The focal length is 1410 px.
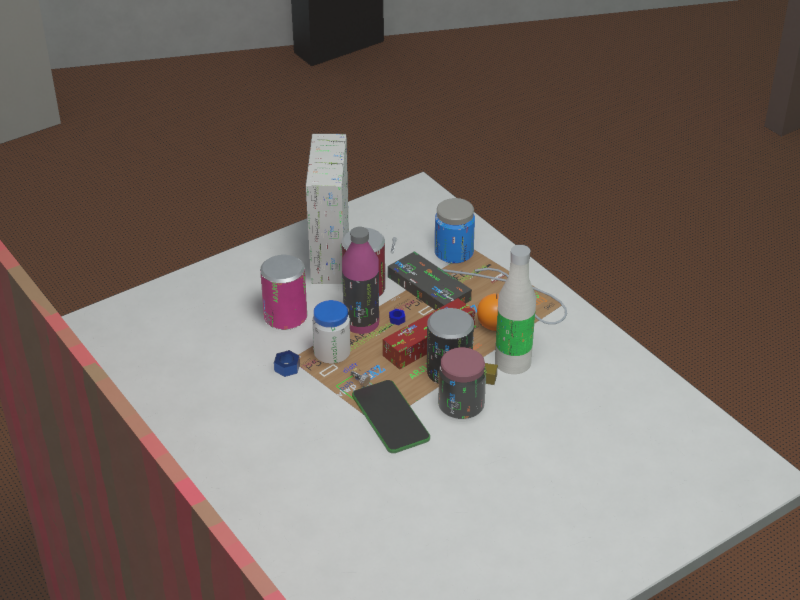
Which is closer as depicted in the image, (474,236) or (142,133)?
(474,236)

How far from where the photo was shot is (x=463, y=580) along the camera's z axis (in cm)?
196.9

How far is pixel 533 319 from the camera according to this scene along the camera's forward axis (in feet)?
7.359

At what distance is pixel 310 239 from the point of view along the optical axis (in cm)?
241.6

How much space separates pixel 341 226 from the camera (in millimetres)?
2397

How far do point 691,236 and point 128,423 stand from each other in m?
2.577

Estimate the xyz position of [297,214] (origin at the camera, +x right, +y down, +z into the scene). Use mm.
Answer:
(-301, -251, 4137)

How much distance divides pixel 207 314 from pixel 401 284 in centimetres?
34.0

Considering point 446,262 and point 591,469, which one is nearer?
point 591,469

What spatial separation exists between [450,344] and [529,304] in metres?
0.139

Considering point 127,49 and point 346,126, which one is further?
point 127,49

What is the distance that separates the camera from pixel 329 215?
2383 mm

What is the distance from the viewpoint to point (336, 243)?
7.940ft

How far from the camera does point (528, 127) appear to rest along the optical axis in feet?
14.761

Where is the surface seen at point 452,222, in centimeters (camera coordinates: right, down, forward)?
(9.2, -13.5, 246.1)

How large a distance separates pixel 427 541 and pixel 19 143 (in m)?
2.830

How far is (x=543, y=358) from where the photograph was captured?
2327 mm
